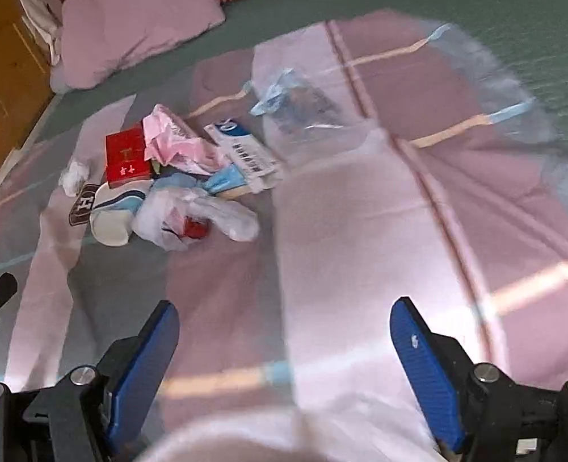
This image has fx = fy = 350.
Between point (379, 104) and point (134, 121), the one that comes first in depth is point (379, 104).
From the viewpoint of this photo, point (445, 361) is 8.1 cm away.
From the lens, point (530, 269) is about 23.0 cm away.
The nearer to the camera, of point (310, 60) and point (424, 300), is point (424, 300).
The distance between the camera and point (210, 328) comes out to 29.2 cm.
The vector from point (530, 269) to point (210, 328) has a length of 27.5 cm.
The distance from point (445, 361) to point (134, 121) is 63.6 cm.
